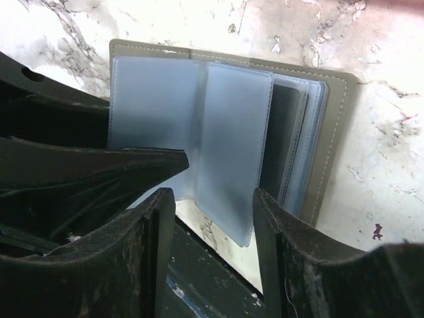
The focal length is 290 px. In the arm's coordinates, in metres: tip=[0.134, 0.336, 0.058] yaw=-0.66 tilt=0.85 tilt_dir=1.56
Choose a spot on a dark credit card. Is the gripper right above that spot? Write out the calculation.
Dark credit card: at (282, 138)
Where the gripper would land: (238, 181)
Gap right in the image ≈ 0.020 m
Gap up in the image ≈ 0.026 m
Image right, in the arm's axes = (cos(yaw), sin(yaw)) = (cos(-0.66), sin(-0.66)) = (0.790, -0.613)
Image up, in the arm's axes = (-sin(yaw), cos(yaw)) = (0.613, 0.790)
Move = gap right × image right + gap up × image up = 0.020 × (0.790, -0.613) + 0.026 × (0.613, 0.790) = (0.032, 0.008) m
Target = tip + move = (0.134, 0.336) + (0.032, 0.008) = (0.166, 0.344) m
Length of the move = √(0.032² + 0.008²) = 0.033 m
Lined up (within 0.02 m)? 0.033 ≥ 0.02, so no
